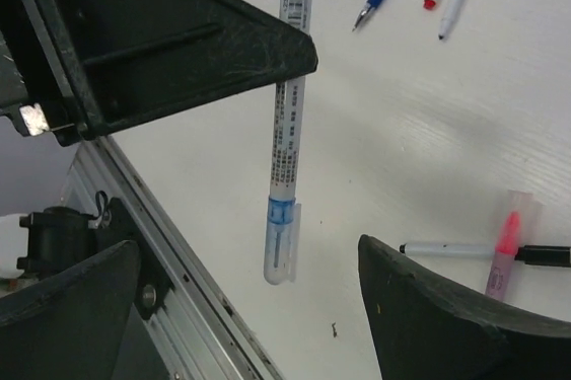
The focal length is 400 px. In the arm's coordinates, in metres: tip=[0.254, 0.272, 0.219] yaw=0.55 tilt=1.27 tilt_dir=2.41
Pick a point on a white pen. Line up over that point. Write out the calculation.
White pen: pixel (445, 28)
Where the gripper would land: (436, 274)
Gap right in the image ~ 0.034 m
Gap up in the image ~ 0.181 m
Image right, in the arm's axes = (cos(yaw), sin(yaw)) = (cos(0.55), sin(0.55)) = (0.853, 0.523)
Image up, in the arm's axes = (-sin(yaw), cos(yaw)) = (-0.523, 0.853)
Move = gap right * image right + gap up * image up = 0.034 * (0.853, 0.523) + 0.181 * (-0.523, 0.853) = (-0.066, 0.172) m
Target = tip + move = (0.254, 0.272) + (-0.066, 0.172) = (0.188, 0.444) m
Distance to move = sqrt((-0.066)**2 + 0.172**2) = 0.184 m
Lined up before the move (within 0.02 m)? 0.184 >= 0.02, so no
